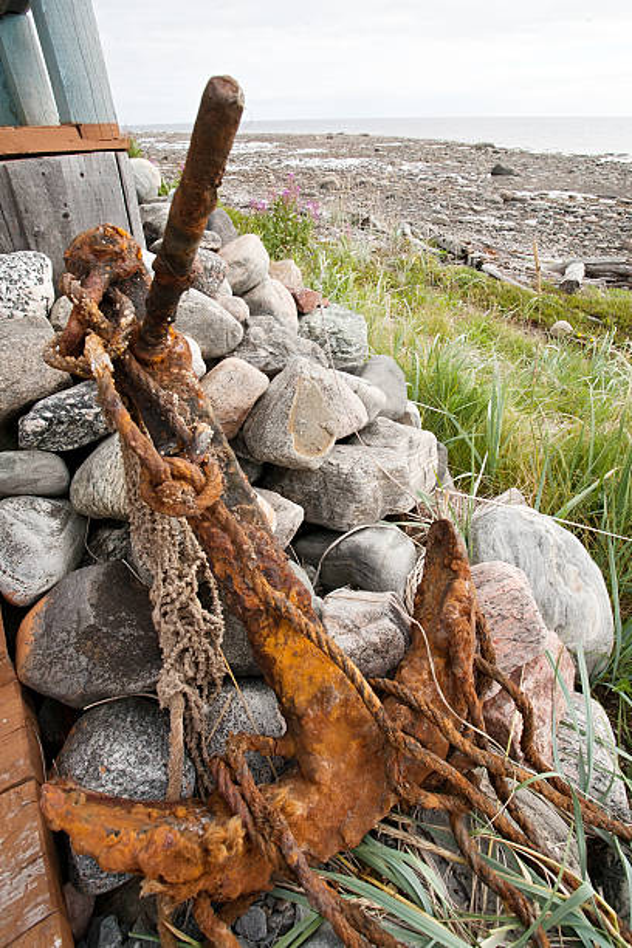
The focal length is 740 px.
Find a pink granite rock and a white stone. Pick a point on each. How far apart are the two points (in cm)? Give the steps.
Pink granite rock: at (521, 657), depth ≈ 123.9 cm
White stone: at (302, 417), depth ≈ 144.1 cm
Difference across the image ≈ 55.7 cm
Depth difference = 144.1 - 123.9 = 20.2 cm
Straight-line distance = √(difference across the image² + depth difference²) = √(55.7² + 20.2²) = 59.2 cm
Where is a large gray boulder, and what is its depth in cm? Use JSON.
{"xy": [118, 767], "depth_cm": 106.4}
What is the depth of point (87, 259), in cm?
102.8
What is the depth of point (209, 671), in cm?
111.6
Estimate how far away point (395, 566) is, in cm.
146.3
